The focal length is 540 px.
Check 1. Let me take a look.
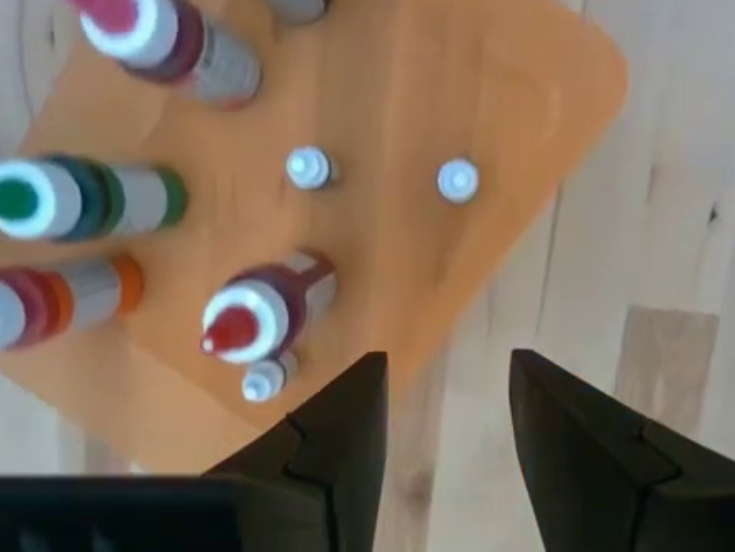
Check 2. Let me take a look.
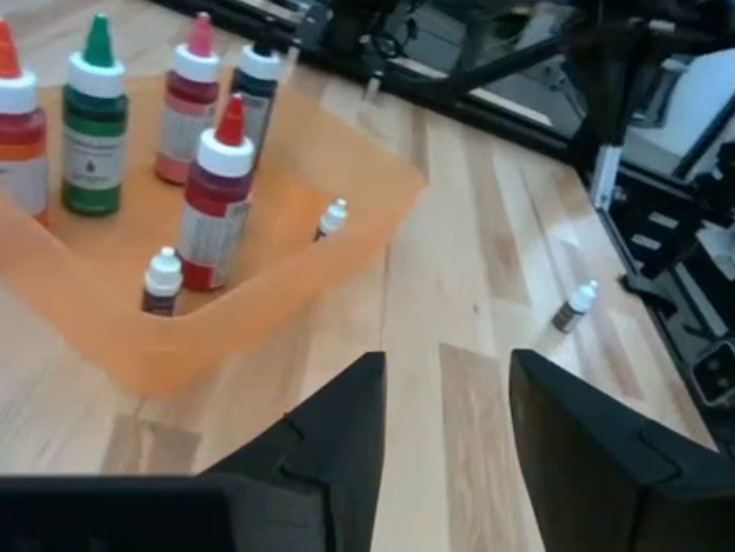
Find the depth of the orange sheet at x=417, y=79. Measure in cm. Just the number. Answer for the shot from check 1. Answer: 26.8
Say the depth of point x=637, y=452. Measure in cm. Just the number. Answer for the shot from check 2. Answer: 6.2
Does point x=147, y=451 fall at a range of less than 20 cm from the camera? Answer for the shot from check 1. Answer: no
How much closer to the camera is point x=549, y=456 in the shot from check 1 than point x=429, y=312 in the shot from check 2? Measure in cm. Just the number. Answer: 32.5
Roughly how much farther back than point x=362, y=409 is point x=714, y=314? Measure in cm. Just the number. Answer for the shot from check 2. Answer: 237.8
